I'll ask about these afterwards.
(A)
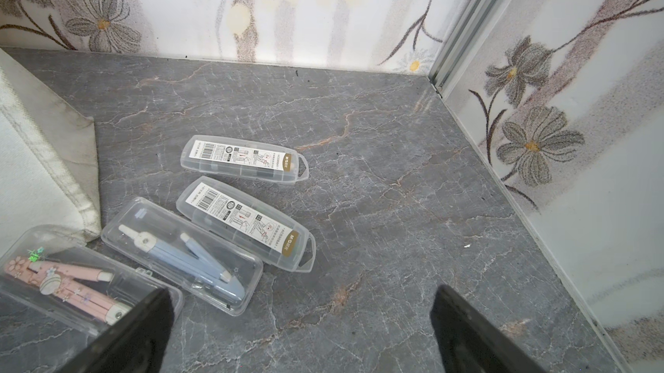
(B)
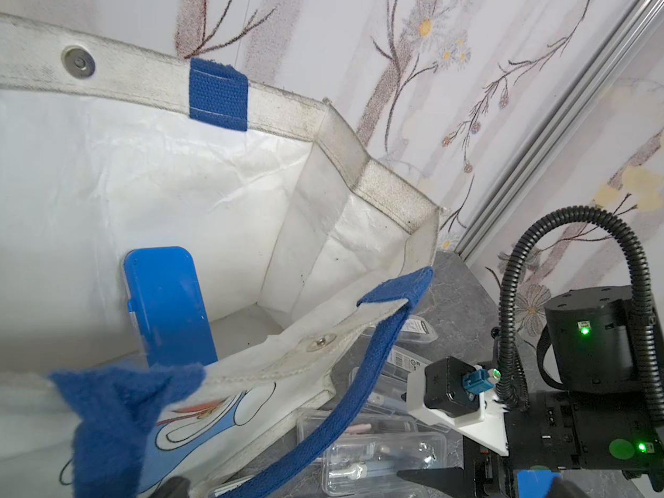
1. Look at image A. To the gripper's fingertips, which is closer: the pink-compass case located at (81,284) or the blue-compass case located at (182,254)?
The blue-compass case.
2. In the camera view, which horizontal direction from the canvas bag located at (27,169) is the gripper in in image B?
Right.
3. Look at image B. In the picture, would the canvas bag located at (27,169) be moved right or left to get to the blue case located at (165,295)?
Right.
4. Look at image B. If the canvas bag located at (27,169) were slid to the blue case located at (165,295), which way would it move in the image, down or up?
Down.
